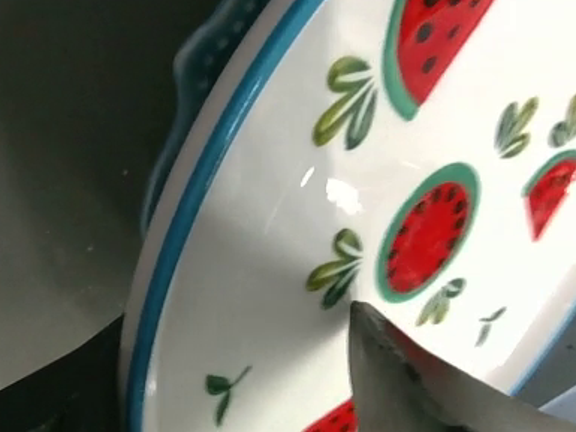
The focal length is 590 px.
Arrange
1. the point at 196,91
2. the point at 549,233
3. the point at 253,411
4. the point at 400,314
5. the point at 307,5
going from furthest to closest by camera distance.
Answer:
the point at 549,233 > the point at 400,314 > the point at 253,411 > the point at 196,91 > the point at 307,5

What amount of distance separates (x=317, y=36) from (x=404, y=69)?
28mm

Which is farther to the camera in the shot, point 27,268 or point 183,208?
point 27,268

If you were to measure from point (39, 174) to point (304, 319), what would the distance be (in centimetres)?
6.9

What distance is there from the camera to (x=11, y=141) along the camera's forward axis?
12.4 centimetres

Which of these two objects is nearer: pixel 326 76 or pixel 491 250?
pixel 326 76

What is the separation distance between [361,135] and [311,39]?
2.8cm

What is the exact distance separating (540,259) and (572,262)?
0.77 inches

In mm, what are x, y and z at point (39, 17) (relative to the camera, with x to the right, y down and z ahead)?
(-49, -39, 113)

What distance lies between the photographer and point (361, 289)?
0.148m

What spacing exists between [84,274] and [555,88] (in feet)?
0.452

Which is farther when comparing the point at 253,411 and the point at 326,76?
the point at 253,411

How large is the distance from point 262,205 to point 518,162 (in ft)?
0.310

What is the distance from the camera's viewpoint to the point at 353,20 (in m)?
0.106

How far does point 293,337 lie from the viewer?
0.443ft

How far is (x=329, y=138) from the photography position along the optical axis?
11.6 centimetres

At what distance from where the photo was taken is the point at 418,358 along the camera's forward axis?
10.4 cm

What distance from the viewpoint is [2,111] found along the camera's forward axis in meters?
0.119

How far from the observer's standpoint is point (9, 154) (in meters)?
0.125

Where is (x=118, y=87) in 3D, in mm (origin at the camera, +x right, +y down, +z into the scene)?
(-38, -29, 129)

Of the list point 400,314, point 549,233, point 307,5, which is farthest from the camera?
point 549,233

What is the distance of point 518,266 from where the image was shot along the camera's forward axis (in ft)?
0.661

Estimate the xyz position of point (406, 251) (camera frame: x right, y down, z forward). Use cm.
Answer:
(3.0, 0.9, 15.3)
